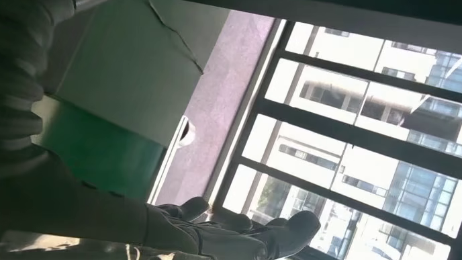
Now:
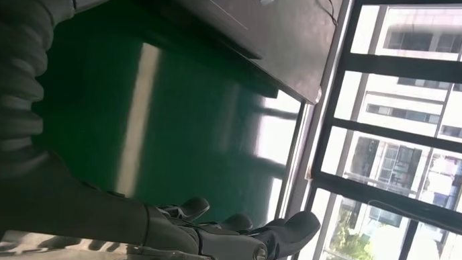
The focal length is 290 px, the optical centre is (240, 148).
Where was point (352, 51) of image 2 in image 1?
[267, 97]
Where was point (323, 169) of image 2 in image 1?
[225, 205]
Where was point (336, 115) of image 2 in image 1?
[244, 154]
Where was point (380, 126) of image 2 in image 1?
[285, 172]
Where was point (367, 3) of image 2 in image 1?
[285, 58]
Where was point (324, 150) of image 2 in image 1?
[228, 187]
